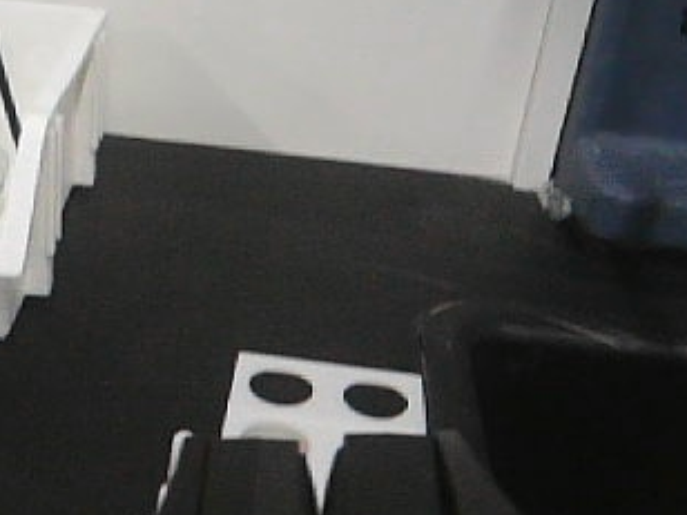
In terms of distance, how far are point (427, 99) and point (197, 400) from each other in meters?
0.33

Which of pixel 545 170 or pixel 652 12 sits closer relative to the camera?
pixel 652 12

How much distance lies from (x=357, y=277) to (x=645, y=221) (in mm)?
186

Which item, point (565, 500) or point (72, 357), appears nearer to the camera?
point (72, 357)

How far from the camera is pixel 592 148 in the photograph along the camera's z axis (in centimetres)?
74.0

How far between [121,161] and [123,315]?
0.19m

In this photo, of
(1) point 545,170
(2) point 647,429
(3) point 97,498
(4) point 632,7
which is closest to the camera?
(3) point 97,498

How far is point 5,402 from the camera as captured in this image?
509mm

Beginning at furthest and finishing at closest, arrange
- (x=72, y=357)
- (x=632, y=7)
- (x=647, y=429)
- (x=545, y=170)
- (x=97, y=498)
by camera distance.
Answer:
(x=545, y=170)
(x=632, y=7)
(x=647, y=429)
(x=72, y=357)
(x=97, y=498)

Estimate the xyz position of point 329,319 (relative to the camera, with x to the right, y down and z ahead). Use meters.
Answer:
(-0.008, 0.034, 0.606)

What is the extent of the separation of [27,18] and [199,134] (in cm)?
15.4

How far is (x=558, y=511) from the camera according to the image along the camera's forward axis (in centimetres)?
67.5

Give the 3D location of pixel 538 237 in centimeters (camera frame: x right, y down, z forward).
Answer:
(12.7, -1.3, 72.6)

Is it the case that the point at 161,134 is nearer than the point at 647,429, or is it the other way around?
the point at 647,429

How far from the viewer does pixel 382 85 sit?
0.77 m

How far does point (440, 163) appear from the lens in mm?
799

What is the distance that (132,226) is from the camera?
67.0 centimetres

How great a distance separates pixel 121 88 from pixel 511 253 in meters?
0.29

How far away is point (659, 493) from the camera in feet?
2.19

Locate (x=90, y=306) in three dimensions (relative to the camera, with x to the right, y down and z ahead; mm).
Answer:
(-135, 26, 587)

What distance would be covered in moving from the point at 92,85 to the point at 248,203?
0.12 m

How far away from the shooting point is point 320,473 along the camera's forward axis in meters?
0.38

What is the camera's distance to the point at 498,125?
786 mm
